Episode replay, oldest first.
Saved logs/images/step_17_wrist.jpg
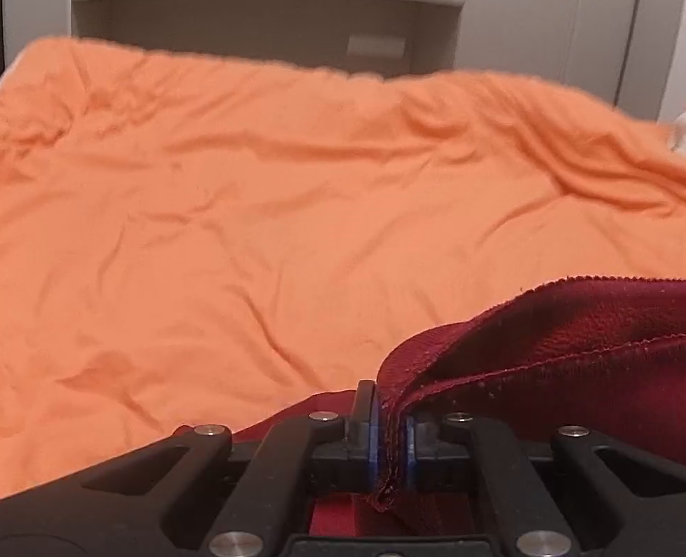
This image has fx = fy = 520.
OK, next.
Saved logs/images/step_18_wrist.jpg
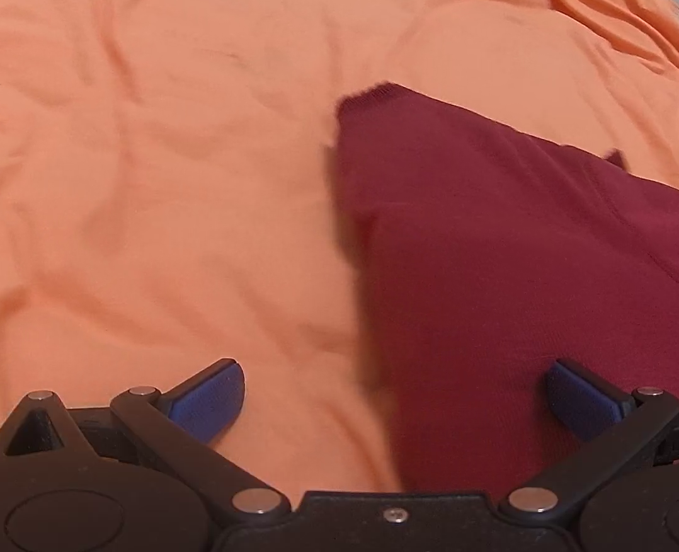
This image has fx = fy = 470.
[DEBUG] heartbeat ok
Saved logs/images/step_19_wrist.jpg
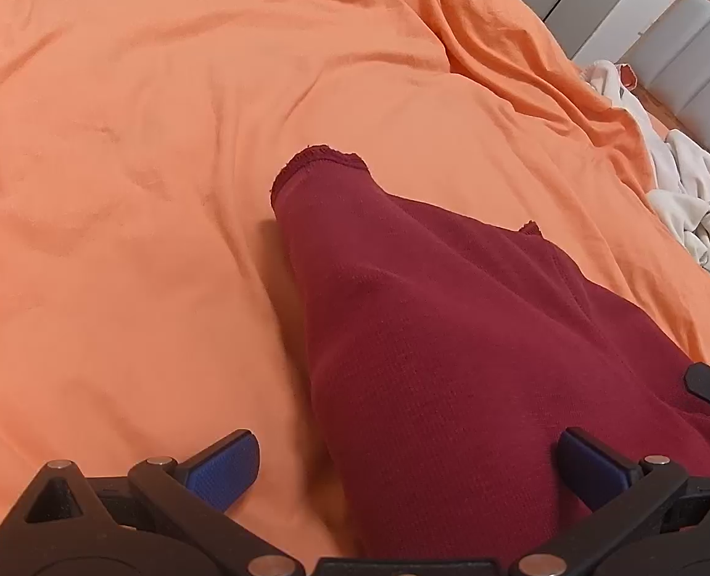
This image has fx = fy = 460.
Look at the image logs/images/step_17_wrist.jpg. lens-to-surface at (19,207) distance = 0.666 m
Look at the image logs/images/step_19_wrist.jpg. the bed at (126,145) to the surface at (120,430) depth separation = 0.096 m
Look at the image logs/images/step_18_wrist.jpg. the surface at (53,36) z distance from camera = 0.259 m
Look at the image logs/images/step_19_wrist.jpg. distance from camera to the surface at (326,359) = 0.165 m
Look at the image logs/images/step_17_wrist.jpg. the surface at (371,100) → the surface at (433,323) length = 0.557 m
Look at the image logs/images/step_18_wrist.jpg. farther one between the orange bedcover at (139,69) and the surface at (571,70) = the surface at (571,70)
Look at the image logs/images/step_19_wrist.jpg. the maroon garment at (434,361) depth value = 0.150 m
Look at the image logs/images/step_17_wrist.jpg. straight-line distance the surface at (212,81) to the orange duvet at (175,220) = 0.485 m
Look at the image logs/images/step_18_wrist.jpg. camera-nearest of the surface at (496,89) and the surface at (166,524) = the surface at (166,524)
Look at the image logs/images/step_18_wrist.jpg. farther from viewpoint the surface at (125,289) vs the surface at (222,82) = the surface at (222,82)
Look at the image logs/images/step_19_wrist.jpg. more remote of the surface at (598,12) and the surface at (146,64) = the surface at (598,12)
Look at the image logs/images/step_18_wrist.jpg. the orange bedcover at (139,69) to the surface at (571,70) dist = 0.452 m
